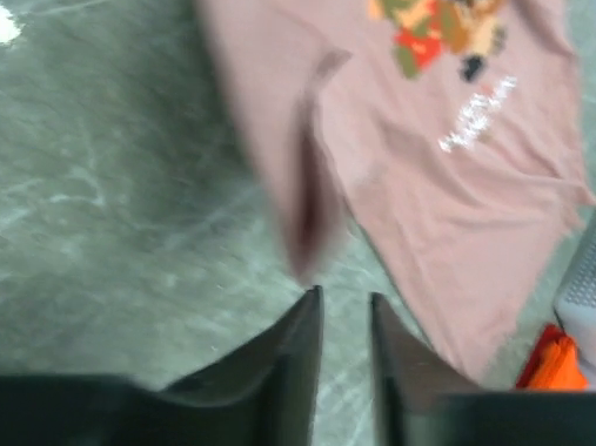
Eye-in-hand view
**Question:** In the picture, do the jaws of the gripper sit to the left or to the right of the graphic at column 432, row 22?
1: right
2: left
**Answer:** 2

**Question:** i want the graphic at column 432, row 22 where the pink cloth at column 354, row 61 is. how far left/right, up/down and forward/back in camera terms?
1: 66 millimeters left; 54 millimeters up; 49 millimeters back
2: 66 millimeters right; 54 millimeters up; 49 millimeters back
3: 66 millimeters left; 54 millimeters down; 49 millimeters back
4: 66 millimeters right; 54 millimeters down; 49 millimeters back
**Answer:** 3

